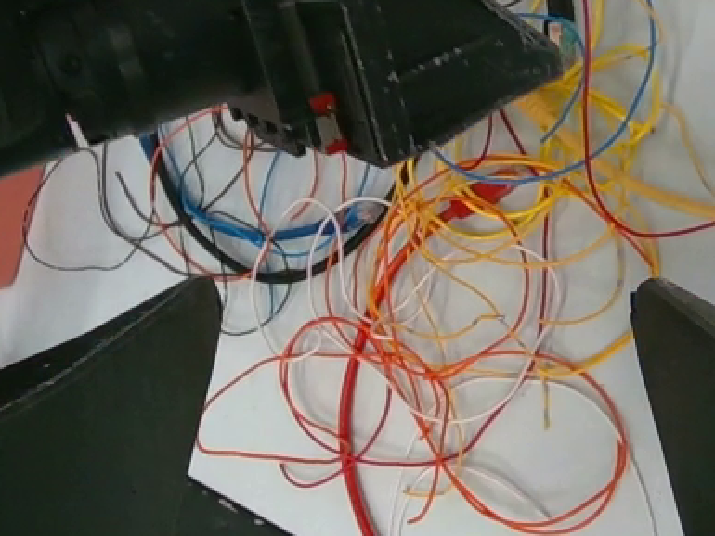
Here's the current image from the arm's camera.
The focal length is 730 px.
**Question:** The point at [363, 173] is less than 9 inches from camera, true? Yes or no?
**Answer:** No.

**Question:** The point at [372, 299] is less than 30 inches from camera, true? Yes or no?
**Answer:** Yes.

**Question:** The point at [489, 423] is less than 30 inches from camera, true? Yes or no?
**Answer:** Yes.

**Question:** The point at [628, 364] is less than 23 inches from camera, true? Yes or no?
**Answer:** Yes.

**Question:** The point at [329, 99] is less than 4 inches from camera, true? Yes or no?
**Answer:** No.

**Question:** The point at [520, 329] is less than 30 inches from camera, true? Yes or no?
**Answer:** Yes.

